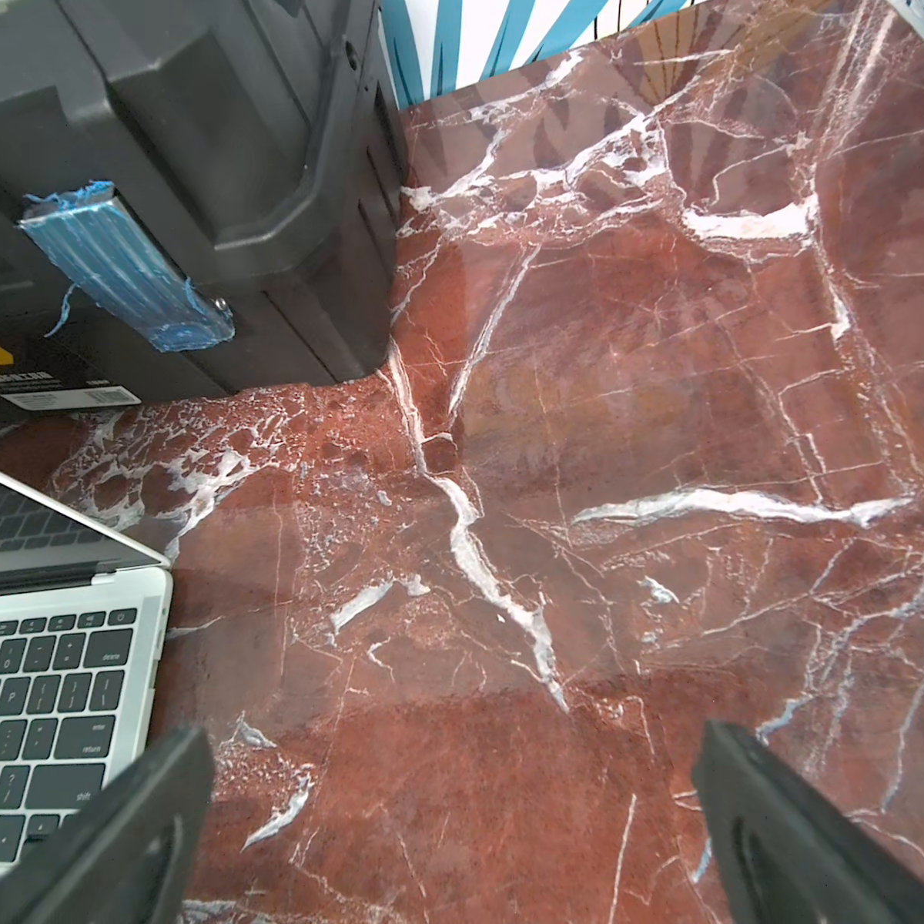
The straight-line distance between the gripper tips and the blue-filmed latch near (128, 271) is 8.1 inches.
